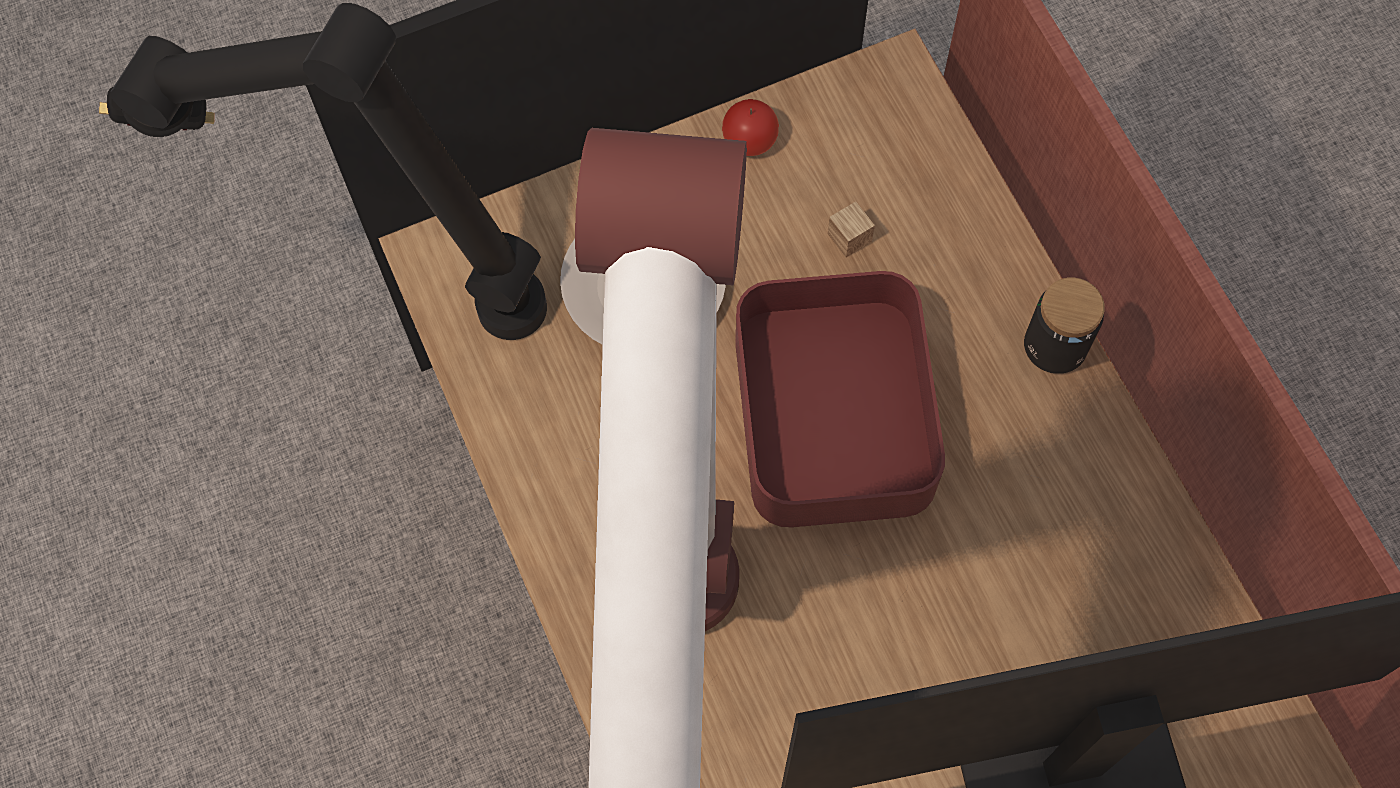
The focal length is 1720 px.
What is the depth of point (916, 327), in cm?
192.3
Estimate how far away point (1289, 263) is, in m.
2.742
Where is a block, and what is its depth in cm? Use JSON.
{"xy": [850, 229], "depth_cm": 197.3}
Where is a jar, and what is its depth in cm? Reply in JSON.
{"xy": [1064, 325], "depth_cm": 184.7}
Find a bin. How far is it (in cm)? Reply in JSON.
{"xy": [838, 399], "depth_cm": 193.4}
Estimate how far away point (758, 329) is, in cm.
196.8
